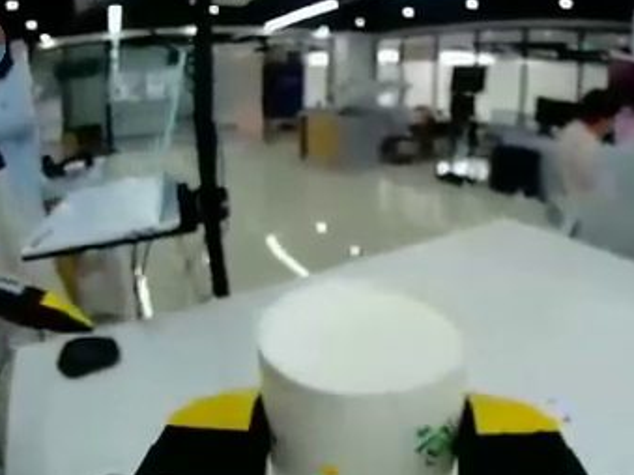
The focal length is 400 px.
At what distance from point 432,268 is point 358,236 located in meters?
2.45

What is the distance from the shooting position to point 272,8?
17.418 ft

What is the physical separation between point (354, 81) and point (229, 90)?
194.3 centimetres

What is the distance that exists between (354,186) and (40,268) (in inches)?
143.80

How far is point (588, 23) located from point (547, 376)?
227.93 inches

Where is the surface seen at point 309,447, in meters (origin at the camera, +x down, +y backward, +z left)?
(0.049, -0.084, 0.003)

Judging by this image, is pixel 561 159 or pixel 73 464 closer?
pixel 73 464

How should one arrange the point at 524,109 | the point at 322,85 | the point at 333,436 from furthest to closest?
1. the point at 322,85
2. the point at 524,109
3. the point at 333,436

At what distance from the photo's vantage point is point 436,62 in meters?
5.25

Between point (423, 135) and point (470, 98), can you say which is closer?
point (470, 98)

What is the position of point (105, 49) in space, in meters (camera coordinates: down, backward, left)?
(-2.961, -5.239, 3.512)

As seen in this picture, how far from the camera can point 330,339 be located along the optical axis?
0.304ft

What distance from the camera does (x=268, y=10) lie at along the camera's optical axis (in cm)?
533.4

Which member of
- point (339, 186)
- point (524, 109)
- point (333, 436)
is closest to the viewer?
point (333, 436)

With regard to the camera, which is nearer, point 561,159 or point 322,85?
point 561,159

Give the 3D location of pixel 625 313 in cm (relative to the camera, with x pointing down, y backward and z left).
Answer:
(14.4, -54.1, -54.5)

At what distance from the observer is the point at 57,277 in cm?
152.0

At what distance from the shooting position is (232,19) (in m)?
5.40

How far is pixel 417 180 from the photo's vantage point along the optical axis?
15.923 ft

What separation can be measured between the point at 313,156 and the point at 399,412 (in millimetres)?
5709

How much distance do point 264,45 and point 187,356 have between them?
19.394ft

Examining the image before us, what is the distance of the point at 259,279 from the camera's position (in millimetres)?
2573

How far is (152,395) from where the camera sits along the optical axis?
43.4 centimetres
